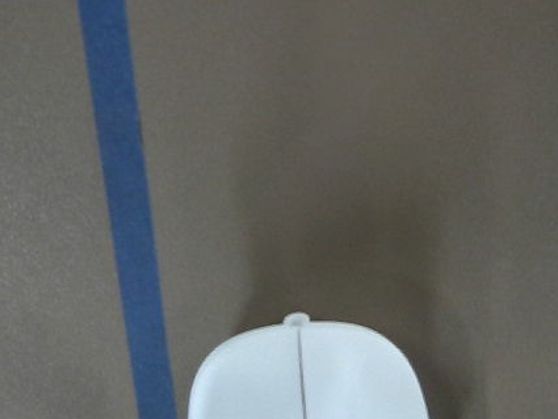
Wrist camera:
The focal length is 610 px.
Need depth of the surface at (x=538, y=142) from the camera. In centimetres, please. Depth: 13.5 centimetres.
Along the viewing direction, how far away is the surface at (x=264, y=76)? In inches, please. Its depth is about 5.3 inches.
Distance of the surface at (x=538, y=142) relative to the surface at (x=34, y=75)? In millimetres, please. Just about 115 millimetres.
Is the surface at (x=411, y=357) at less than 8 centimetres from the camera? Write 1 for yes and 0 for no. 0
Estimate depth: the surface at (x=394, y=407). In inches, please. 5.4 inches, roughly.
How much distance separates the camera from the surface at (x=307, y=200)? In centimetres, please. I'd estimate 14.4 centimetres.
